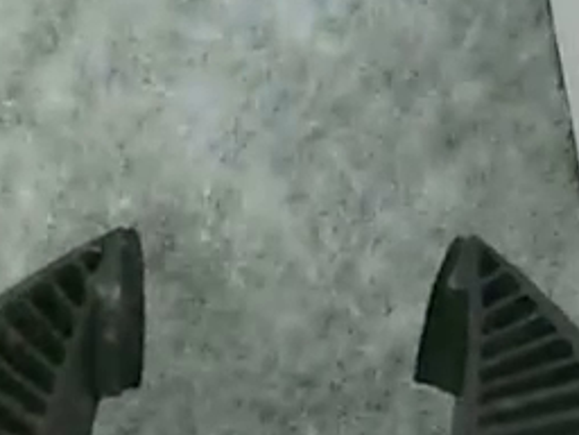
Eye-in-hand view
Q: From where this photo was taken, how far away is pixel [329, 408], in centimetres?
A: 14.6 centimetres
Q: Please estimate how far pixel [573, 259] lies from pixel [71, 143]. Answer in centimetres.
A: 7.8 centimetres
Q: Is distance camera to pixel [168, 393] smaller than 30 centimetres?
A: yes
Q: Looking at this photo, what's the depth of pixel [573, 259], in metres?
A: 0.159 metres
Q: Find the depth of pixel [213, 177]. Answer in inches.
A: 5.5 inches
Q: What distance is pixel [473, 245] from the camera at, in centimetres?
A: 13.1 centimetres
